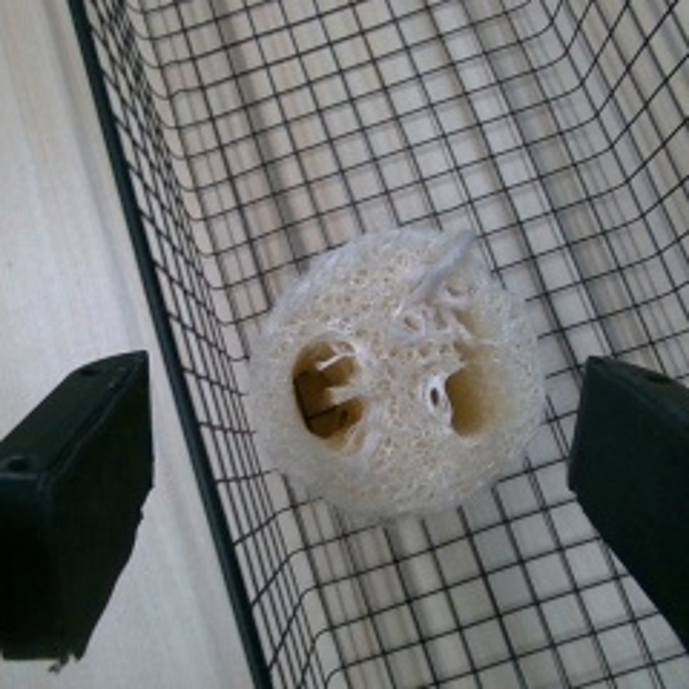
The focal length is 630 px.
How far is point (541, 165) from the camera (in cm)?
21.9
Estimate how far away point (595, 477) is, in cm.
9.0
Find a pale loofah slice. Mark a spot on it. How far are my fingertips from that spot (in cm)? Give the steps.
Where the fingertips would meet: at (349, 380), depth ~ 11.2 cm
Pale loofah slice: at (397, 374), depth ~ 13.0 cm
Ahead = object depth - fingertip depth = 13.0 - 11.2 = 1.8 cm
Right of the fingertips ~ 1.1 cm
Down from the fingertips ~ 0.0 cm
Total distance = sqrt(ahead**2 + right**2 + down**2) = sqrt(1.8**2 + 1.1**2 + 0.0**2) = 2.1 cm
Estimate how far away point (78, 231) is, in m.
0.232
